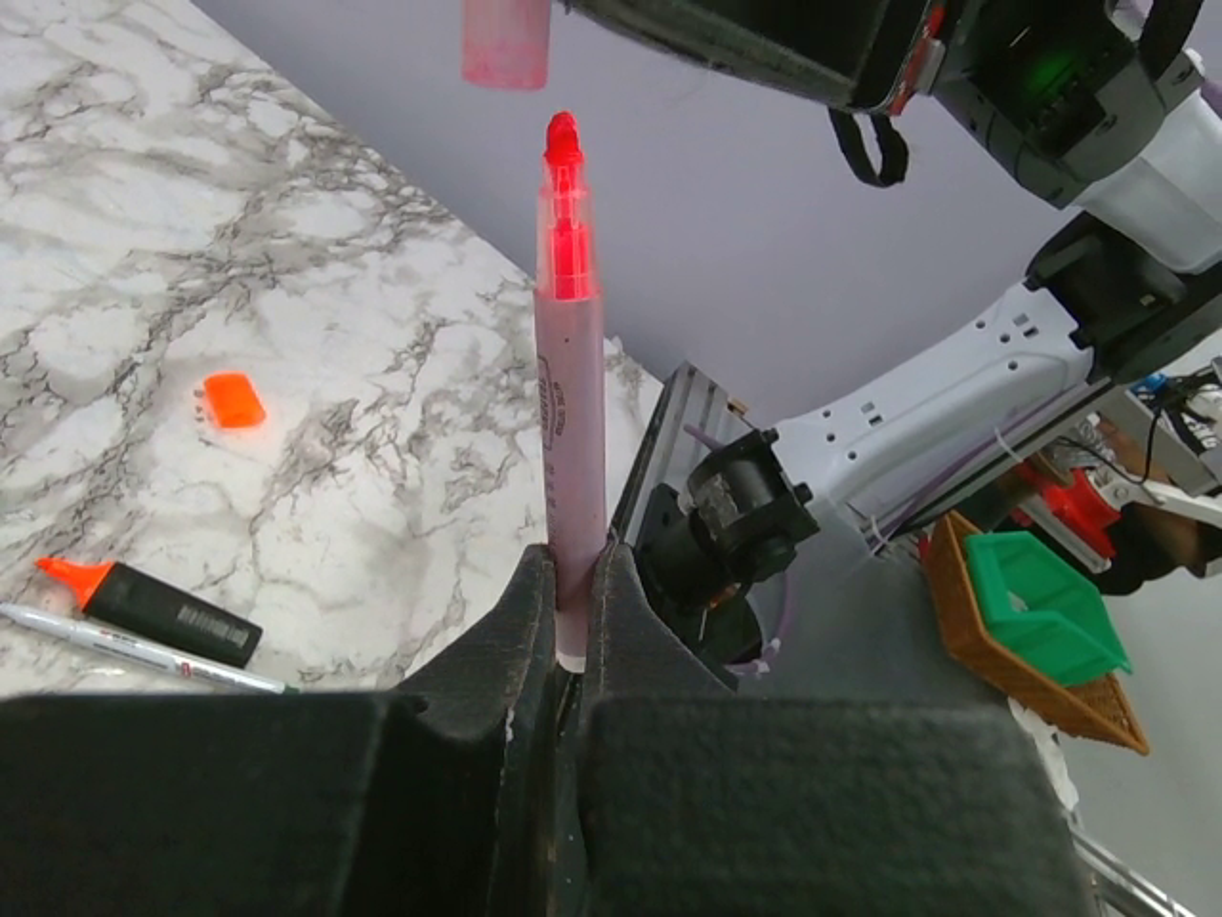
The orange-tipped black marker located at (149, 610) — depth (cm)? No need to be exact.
approximately 34 cm
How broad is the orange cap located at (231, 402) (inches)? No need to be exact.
approximately 1 in
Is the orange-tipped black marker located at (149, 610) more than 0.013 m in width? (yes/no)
yes
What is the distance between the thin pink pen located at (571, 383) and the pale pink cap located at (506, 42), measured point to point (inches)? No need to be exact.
approximately 2 in
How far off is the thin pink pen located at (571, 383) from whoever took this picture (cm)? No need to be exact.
approximately 12 cm
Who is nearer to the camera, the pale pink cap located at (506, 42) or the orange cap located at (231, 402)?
the pale pink cap
